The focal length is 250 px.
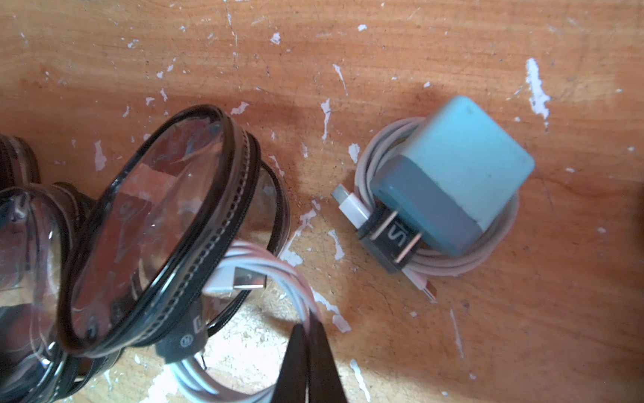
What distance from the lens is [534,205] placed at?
12.4 centimetres

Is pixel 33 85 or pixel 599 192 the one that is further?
pixel 33 85

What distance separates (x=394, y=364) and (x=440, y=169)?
91 millimetres

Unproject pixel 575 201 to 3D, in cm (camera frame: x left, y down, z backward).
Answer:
(-11.6, 0.0, -12.1)

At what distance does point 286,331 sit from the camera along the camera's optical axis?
135 mm

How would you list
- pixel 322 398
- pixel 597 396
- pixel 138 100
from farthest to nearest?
1. pixel 138 100
2. pixel 597 396
3. pixel 322 398

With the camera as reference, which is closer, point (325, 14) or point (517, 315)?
point (517, 315)

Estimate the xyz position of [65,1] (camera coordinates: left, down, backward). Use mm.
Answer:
(192, -140, -172)

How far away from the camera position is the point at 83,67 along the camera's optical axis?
16.6 cm

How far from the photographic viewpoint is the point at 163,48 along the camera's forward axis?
158mm

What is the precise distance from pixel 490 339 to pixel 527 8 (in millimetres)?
152

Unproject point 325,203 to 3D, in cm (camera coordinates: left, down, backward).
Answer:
(-0.1, 0.1, -13.7)

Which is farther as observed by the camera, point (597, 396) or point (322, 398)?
point (597, 396)

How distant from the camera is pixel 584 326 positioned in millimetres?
118

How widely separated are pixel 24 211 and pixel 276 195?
137mm

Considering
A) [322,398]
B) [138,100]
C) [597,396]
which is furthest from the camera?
[138,100]

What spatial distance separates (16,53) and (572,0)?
36.0 centimetres

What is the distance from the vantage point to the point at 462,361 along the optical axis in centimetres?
12.3

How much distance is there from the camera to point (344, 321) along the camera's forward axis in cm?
13.1

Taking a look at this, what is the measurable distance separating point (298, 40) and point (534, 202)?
0.146m

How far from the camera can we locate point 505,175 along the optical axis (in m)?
0.096

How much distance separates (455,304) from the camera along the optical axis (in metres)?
0.125

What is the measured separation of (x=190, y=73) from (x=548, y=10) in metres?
0.198
